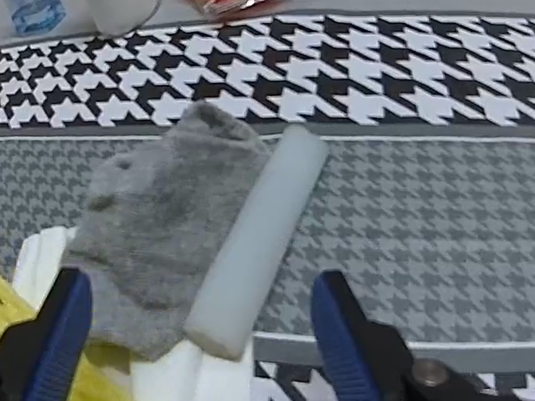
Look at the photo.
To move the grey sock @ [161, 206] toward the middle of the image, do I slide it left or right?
right
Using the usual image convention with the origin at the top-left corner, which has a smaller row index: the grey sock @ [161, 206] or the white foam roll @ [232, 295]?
the grey sock
